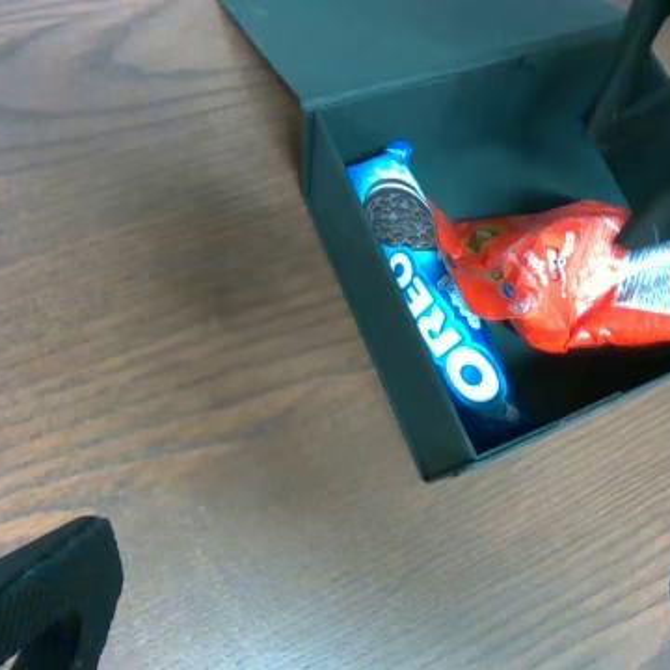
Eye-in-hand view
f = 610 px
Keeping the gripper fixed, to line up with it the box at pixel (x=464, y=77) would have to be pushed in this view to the left.
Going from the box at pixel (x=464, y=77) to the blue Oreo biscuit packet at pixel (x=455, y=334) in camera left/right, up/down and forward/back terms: 7 mm left, 136 mm down and 23 mm back.
